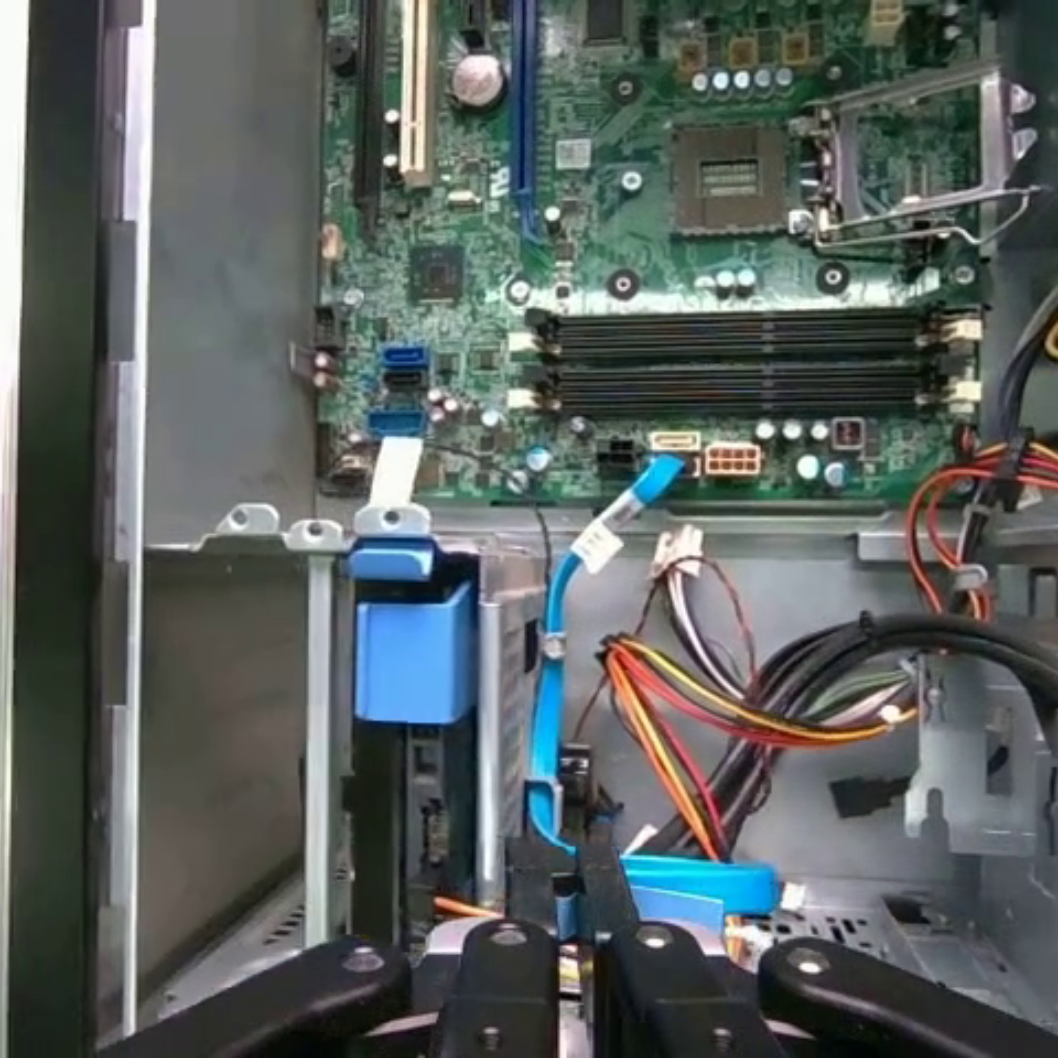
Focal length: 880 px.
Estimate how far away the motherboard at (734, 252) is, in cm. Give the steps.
True size ~ 24.5 cm
Endpoints: (320, 252), (979, 252)
Apparent size = 979 - 320 = 659 px
Depth = focal length * true size / apparent size = 880 * 24.5 / 659 = 32.7 cm
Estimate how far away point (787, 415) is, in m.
0.316
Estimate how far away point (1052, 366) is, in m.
0.311
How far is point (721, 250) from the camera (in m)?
0.324
